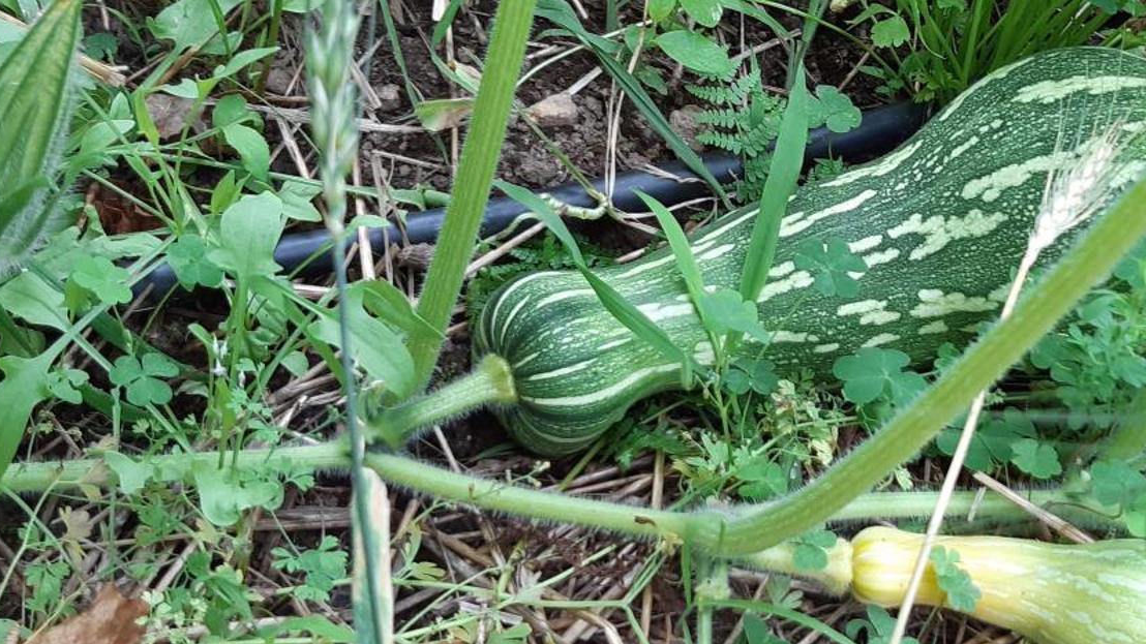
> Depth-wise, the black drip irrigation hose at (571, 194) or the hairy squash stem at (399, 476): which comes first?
the hairy squash stem
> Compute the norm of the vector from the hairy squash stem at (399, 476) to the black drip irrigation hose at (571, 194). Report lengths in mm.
about 143mm
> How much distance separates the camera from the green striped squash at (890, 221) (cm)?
about 67.2cm
